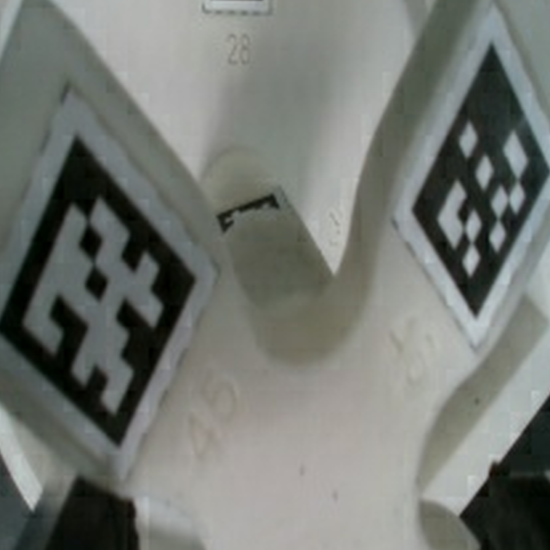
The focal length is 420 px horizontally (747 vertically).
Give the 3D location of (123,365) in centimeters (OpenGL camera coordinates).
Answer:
(-2.4, -0.8, -6.7)

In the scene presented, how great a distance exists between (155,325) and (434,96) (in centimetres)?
5.0

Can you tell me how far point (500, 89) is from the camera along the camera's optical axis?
0.070m

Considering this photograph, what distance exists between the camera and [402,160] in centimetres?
7.2

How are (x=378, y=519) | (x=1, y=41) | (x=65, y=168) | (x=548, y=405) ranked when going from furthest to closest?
(x=548, y=405) → (x=1, y=41) → (x=378, y=519) → (x=65, y=168)

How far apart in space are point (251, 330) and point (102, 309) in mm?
23

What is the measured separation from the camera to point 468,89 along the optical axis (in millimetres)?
69

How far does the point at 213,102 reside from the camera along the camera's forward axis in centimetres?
16.6

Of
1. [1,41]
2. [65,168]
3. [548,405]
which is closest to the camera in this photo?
[65,168]

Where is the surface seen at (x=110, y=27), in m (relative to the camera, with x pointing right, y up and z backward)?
(-0.060, 0.050, -0.154)

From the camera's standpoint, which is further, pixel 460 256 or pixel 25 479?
pixel 25 479

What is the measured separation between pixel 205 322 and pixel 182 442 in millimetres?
13

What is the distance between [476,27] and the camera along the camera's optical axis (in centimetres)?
6.8

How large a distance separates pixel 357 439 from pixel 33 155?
5.9 cm

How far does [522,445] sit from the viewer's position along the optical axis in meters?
0.241

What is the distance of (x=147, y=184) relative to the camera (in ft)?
0.208

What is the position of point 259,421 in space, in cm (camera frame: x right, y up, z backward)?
(-0.3, -1.4, -7.2)

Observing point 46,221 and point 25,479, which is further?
point 25,479

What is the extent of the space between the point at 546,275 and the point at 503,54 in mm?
147

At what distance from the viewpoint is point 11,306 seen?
2.45 inches

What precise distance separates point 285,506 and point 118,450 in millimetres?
30

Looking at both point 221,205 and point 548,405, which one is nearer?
point 221,205

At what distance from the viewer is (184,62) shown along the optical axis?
0.529 ft
